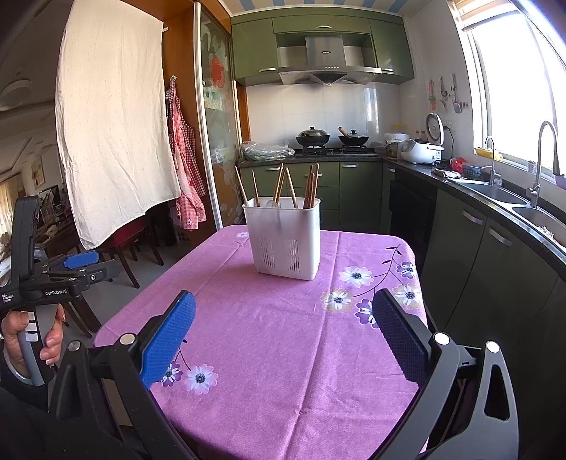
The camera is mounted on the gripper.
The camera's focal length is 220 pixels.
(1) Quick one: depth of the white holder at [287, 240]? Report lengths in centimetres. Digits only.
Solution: 41.2
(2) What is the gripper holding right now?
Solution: Nothing, it is empty.
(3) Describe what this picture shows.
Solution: A gripper faces a table with a pink-purple floral cloth and a white container of sticks on it, in a kitchen with dark green cabinets, a stove and a sink by the window.
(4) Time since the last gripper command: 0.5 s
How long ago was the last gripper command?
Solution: The last gripper command was 0.5 s ago.
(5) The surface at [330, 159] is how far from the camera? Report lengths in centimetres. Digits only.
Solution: 174.3
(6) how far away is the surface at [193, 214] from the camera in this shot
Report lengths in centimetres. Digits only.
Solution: 135.6
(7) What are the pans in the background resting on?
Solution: The stove.
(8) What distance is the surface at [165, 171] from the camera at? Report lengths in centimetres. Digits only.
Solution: 122.9
